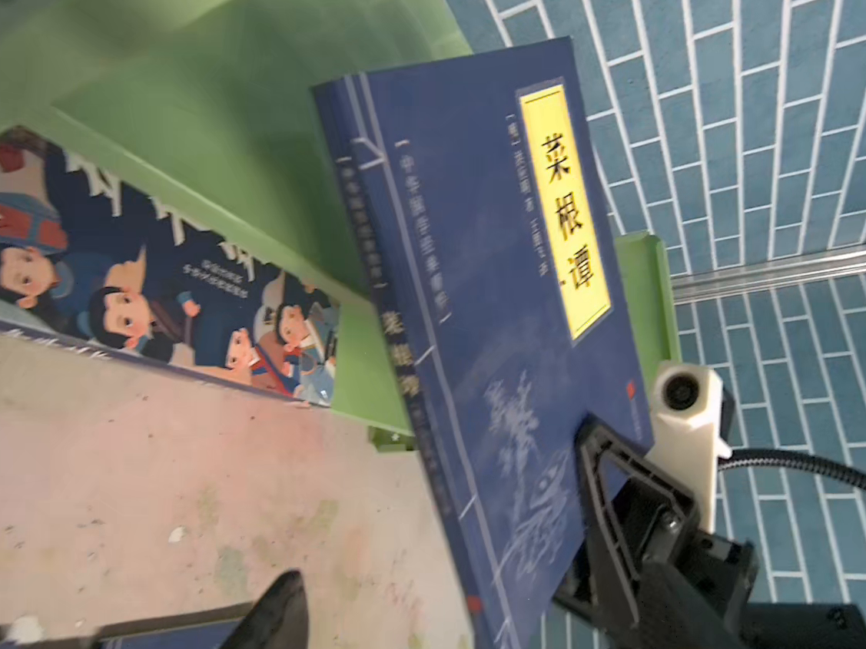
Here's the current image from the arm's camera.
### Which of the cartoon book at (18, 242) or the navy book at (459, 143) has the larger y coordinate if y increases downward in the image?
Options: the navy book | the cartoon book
the cartoon book

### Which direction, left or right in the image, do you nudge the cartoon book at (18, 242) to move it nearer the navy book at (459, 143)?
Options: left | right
right

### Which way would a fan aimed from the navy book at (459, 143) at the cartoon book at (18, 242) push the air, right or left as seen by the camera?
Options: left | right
left

